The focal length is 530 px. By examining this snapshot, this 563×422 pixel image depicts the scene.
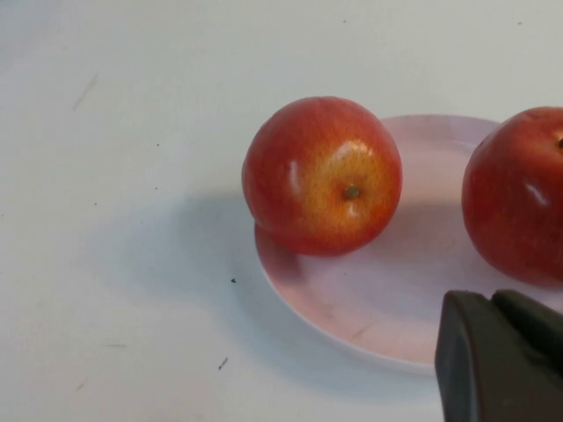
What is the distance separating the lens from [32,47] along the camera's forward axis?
566 millimetres

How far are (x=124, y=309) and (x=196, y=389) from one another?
6.8 cm

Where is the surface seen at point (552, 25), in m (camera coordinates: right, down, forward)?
(0.229, -0.165, 0.448)

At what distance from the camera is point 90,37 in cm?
56.2

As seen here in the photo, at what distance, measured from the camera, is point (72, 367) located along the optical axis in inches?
10.43

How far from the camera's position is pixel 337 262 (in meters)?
0.288

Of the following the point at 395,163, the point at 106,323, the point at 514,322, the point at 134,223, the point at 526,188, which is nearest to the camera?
the point at 514,322

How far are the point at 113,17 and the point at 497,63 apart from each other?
40.8 centimetres

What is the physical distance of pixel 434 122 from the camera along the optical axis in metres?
0.346

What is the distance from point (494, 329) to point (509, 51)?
0.396 metres

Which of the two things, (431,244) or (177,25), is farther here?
(177,25)

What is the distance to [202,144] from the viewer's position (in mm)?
391

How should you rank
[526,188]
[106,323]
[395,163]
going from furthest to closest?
[106,323] → [395,163] → [526,188]

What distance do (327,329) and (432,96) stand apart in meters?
0.219

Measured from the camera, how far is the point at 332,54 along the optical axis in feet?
1.517

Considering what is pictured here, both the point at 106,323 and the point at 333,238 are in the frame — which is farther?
the point at 106,323

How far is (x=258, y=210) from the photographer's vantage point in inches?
9.49

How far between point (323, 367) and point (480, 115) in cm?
22.1

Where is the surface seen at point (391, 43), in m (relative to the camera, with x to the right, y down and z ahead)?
(0.098, -0.155, 0.463)

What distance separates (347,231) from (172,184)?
0.165 metres

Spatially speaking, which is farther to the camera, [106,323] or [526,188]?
[106,323]

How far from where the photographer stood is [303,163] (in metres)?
0.223

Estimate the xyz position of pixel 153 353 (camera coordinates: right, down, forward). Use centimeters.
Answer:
(-6.2, 6.5, 26.5)
